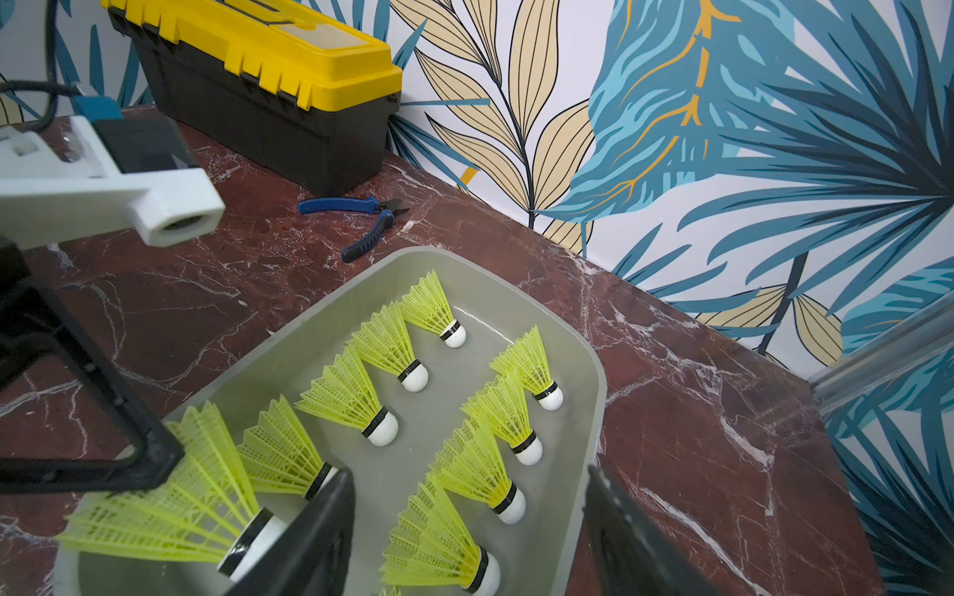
the grey tray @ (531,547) in-plane TCP correction	right: 1.8 inches, then down: 7.4 inches
the grey tray observed depth	10.1 inches
fingertips to the neon yellow-green shuttlecock @ (339,398)	7.9 inches
